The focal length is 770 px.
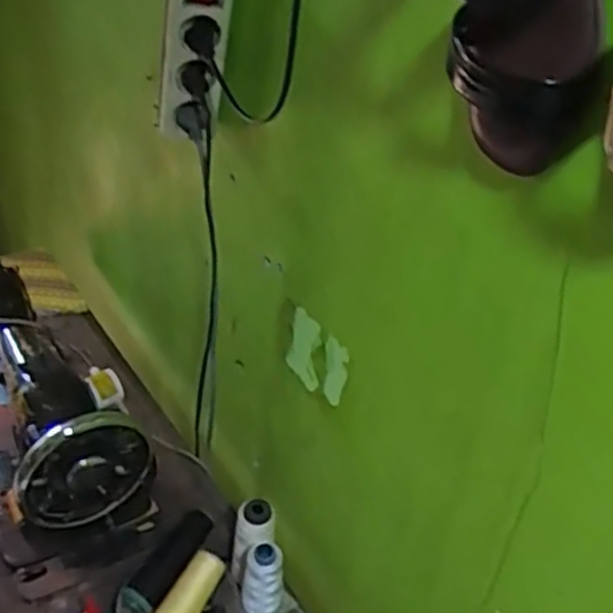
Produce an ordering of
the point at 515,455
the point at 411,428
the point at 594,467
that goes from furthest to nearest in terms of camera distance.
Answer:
the point at 411,428 > the point at 515,455 > the point at 594,467

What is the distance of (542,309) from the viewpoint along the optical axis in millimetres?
501

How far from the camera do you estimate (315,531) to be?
2.869ft

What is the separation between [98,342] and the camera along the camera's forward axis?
120.5 centimetres

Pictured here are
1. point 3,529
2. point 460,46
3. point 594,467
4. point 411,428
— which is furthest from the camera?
point 3,529

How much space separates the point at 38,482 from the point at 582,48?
1.991 ft

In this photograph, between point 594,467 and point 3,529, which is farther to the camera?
point 3,529

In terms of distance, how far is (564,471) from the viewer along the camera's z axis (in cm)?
52.1

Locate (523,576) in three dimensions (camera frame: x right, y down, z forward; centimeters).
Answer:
(16.6, 20.5, 59.5)

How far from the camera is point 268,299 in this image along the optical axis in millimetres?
833

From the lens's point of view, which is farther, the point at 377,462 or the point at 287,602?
the point at 287,602

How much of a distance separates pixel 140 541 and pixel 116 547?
2.8 centimetres

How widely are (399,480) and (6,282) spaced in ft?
1.805

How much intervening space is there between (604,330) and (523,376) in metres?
0.082

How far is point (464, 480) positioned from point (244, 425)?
0.408 metres

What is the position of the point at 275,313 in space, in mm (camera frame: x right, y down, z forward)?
(-33, 7, 826)

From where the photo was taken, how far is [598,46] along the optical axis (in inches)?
15.43

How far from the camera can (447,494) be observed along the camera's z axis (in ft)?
2.072

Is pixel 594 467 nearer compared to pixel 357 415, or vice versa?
pixel 594 467

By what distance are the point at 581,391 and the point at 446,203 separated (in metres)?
0.156

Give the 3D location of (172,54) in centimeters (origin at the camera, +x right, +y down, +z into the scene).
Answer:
(-11.6, -21.8, 66.0)

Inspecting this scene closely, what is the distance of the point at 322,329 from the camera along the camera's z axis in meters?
0.744

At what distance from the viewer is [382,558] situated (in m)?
0.769
